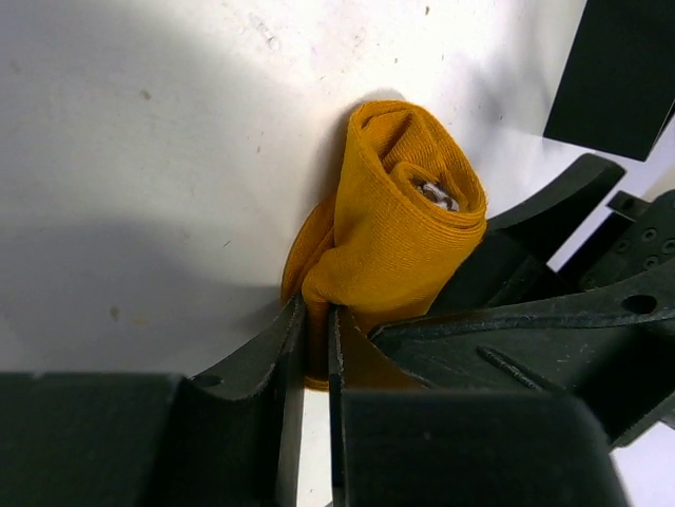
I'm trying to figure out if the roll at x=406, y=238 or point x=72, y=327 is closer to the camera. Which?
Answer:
point x=72, y=327
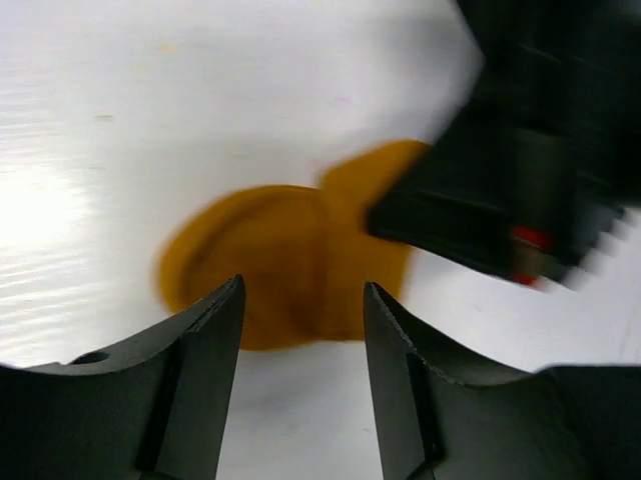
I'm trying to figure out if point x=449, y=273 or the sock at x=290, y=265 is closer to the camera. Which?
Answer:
sock at x=290, y=265
